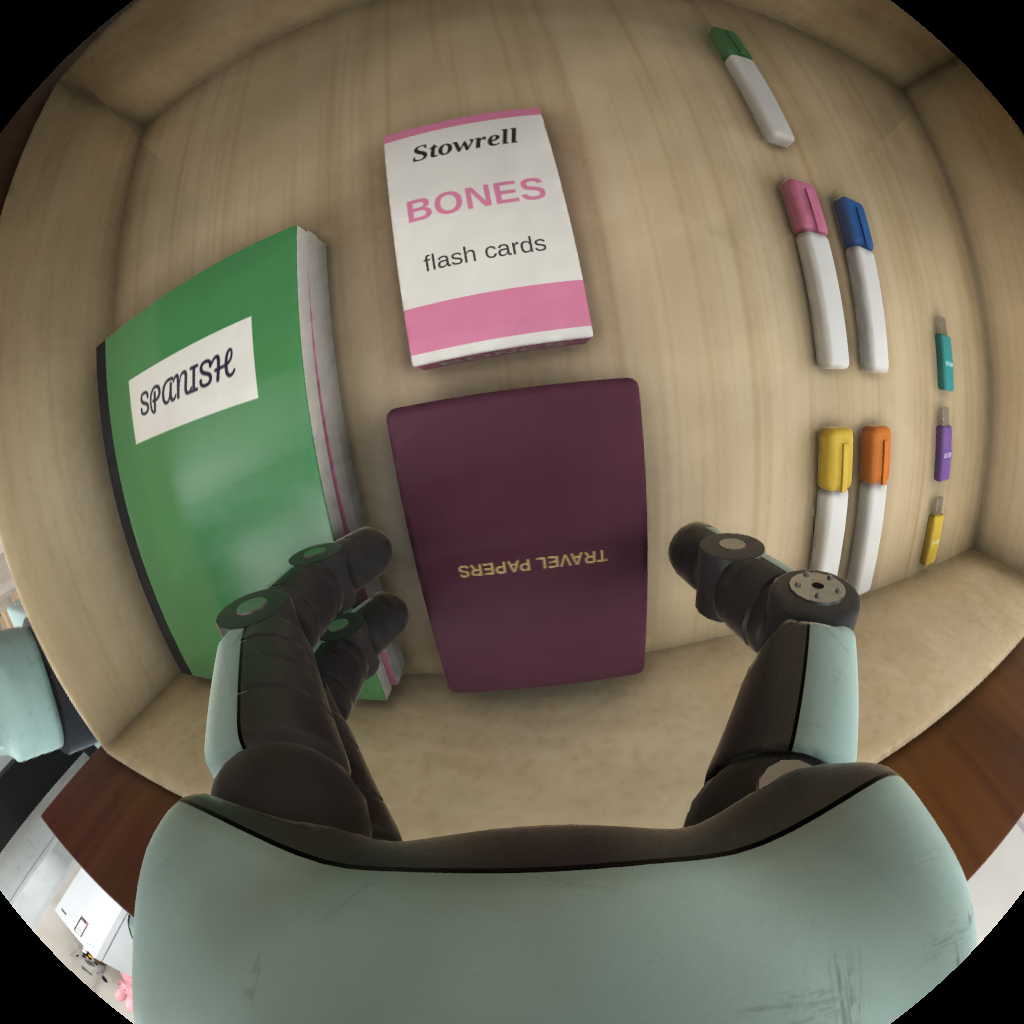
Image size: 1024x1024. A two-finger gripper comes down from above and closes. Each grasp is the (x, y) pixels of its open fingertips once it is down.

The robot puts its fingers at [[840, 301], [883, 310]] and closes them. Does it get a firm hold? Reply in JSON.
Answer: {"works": true}

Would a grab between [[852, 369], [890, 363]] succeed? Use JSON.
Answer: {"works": false, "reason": "off_balance"}

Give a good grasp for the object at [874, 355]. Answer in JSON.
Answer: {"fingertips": [[832, 272], [885, 298]]}

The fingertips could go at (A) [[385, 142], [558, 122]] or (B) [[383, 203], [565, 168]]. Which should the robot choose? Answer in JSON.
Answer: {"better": "B", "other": "slips"}

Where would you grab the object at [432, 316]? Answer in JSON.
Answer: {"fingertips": [[388, 252], [578, 218]]}

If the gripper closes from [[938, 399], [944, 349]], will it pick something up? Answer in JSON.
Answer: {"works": false, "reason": "finger_hits_object"}

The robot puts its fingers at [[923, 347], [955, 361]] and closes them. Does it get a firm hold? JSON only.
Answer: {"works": true}

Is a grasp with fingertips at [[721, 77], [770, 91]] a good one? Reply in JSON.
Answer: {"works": true}

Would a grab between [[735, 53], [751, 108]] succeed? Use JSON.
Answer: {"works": false, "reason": "too_narrow"}

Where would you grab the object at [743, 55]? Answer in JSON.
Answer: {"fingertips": [[698, 65], [783, 94]]}

